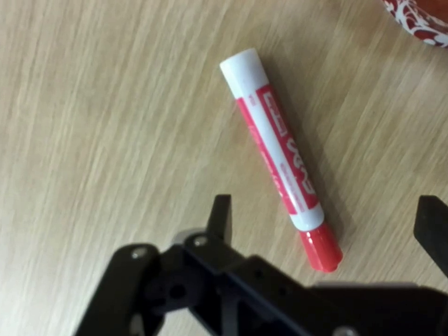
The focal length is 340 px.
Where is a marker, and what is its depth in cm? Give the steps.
Pixel: (242, 68)
Endpoints: (236, 54), (332, 271)
Size in the image = √((332 - 236)² + (271 - 54)²) = 237 px
Actual size ≈ 11.9 cm
Distance = focal length × actual size / size in the image = 340 × 11.9 / 237 = 17.1 cm
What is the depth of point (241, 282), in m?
0.087
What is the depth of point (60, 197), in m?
0.208
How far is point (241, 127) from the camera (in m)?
0.181
